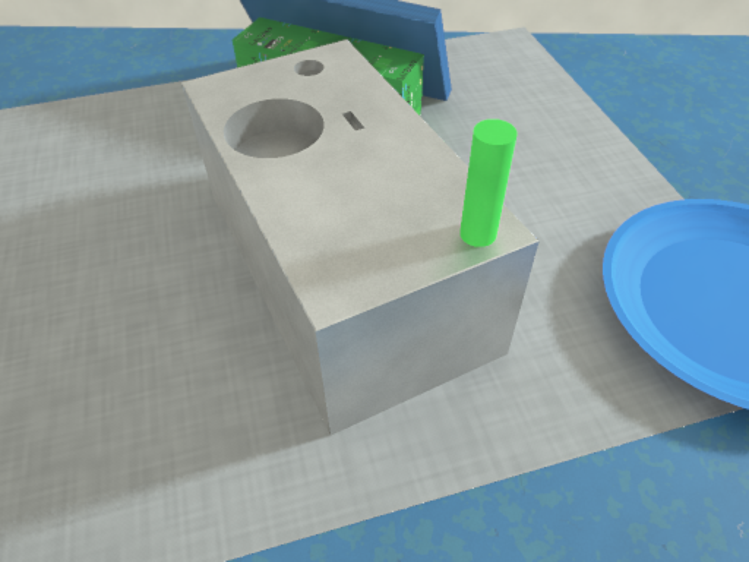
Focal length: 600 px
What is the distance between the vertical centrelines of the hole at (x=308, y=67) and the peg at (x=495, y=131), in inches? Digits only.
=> 5.5
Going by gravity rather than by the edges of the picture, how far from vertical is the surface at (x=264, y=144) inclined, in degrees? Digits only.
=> 90
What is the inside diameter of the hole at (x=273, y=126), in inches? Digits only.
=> 1.8
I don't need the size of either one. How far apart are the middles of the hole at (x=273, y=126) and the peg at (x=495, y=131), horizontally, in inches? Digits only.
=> 4.3
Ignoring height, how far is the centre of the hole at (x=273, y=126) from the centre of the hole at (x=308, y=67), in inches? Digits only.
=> 2.0
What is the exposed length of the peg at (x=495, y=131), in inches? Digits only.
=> 1.8
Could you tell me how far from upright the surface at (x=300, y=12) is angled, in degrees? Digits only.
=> 26
